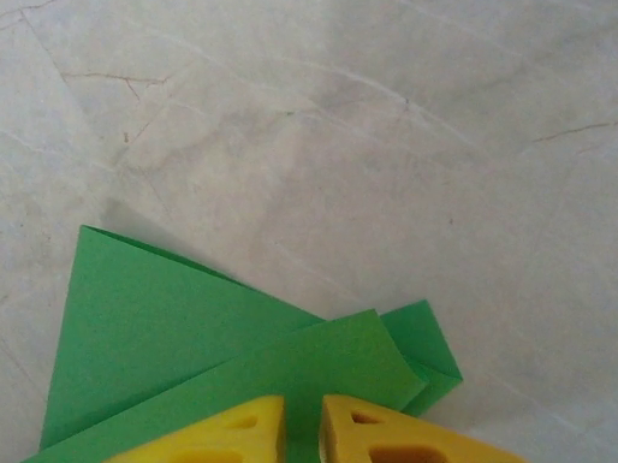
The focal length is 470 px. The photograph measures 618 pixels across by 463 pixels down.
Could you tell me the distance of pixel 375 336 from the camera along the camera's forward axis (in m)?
0.082

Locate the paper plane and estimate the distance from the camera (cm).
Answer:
[183,338], 9.9 cm

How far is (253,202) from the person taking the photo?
92 mm

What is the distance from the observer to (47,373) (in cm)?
11.7

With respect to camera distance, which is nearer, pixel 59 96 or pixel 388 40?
pixel 388 40

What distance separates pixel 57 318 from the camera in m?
0.113

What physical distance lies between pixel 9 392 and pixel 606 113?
14.8 centimetres

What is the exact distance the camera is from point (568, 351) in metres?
0.077

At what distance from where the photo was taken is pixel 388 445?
0.230 ft

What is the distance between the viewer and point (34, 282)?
113 mm

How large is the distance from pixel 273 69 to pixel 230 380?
0.199 feet

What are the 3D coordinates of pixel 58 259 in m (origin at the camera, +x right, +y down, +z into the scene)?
(-0.060, 0.007, 0.110)

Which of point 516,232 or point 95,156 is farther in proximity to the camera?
point 95,156

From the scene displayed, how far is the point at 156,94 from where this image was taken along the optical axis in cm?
9.5

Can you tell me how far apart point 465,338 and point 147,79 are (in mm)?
79

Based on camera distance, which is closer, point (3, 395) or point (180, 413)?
point (180, 413)

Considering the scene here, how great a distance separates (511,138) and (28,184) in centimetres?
10.4

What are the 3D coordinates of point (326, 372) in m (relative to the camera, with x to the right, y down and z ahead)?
(0.003, 0.026, 0.086)
